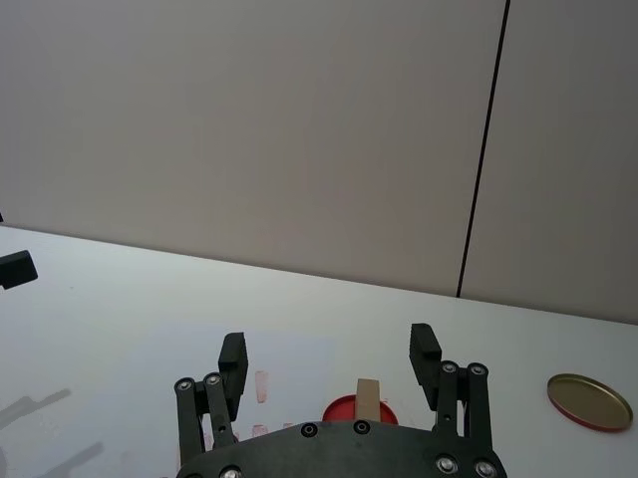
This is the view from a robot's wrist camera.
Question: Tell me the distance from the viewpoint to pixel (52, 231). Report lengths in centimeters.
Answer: 70 centimeters

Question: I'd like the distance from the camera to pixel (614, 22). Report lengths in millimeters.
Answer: 429 millimeters

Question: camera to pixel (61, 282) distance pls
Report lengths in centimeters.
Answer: 51 centimeters

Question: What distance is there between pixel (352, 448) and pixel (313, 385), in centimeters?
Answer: 32 centimeters

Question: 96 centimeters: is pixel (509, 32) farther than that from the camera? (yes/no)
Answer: No

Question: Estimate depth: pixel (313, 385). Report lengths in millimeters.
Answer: 395 millimeters

